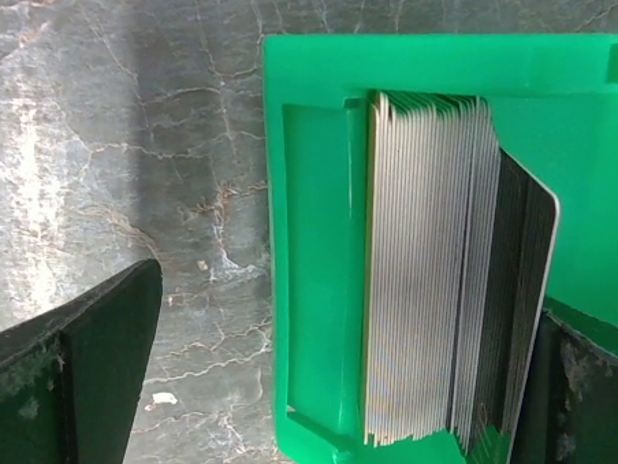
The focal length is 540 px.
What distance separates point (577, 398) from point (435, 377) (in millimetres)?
48

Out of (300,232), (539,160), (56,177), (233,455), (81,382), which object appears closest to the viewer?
(81,382)

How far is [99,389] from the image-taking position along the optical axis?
4.37 inches

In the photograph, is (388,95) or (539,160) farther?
(539,160)

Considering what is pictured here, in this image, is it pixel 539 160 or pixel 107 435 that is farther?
pixel 539 160

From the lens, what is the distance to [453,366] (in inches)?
5.24

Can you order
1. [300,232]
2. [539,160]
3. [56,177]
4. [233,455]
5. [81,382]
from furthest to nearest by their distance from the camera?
[233,455] > [539,160] > [56,177] > [300,232] > [81,382]

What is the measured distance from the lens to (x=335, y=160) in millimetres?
121

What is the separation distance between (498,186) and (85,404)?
0.096 meters

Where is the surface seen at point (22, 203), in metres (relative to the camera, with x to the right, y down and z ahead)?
(-0.083, -0.008, 0.156)

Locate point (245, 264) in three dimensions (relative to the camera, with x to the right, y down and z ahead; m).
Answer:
(-0.021, 0.011, 0.175)

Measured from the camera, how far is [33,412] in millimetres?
86

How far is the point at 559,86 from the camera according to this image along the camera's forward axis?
0.089 m

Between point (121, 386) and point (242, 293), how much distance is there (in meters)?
0.061

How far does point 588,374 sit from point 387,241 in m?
0.048

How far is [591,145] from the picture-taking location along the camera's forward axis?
18.1 centimetres

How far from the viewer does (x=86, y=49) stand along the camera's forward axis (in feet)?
0.475

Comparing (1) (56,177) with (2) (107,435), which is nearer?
(2) (107,435)

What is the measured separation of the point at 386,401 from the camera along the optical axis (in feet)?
0.438

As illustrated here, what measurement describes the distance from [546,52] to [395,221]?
0.045m

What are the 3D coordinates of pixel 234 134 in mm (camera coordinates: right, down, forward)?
(-22, -29, 160)

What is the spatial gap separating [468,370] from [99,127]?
0.120m

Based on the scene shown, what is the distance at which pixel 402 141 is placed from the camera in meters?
0.111
